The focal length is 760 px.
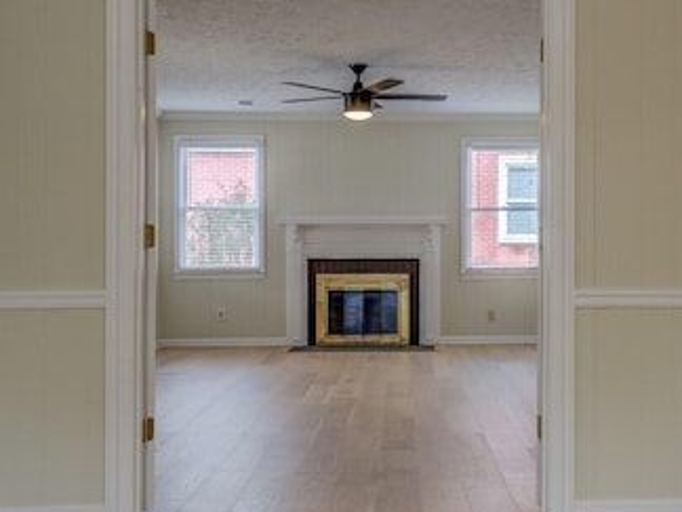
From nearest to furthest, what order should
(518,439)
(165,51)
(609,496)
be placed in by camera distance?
1. (609,496)
2. (518,439)
3. (165,51)

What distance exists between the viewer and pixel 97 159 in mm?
2987

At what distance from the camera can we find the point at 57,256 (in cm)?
300

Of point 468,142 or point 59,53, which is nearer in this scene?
point 59,53

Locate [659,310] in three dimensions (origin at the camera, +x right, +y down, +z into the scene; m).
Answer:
(1.24, 0.21, 2.79)

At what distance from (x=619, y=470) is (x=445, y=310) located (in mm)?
5567

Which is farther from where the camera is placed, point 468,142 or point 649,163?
point 468,142

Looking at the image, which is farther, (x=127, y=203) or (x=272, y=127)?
(x=272, y=127)

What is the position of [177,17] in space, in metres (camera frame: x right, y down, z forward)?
(-1.02, -1.52, 5.07)

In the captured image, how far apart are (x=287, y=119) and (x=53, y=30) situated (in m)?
5.46

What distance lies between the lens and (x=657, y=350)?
2.79 m

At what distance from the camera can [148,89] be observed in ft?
10.2

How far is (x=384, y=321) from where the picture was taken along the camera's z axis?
27.4ft

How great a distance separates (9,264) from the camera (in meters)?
3.01

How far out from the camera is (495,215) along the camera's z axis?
834 cm

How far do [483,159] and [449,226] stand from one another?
2.76ft

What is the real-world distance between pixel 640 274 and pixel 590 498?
88 centimetres

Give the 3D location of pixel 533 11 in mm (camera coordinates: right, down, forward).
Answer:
(1224, -1545, 4717)

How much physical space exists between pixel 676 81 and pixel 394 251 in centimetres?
561

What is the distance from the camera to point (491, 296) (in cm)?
833

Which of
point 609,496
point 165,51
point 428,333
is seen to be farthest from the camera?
point 428,333

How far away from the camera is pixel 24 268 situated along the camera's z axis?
3.00 metres

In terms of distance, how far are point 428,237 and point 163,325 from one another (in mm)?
3039
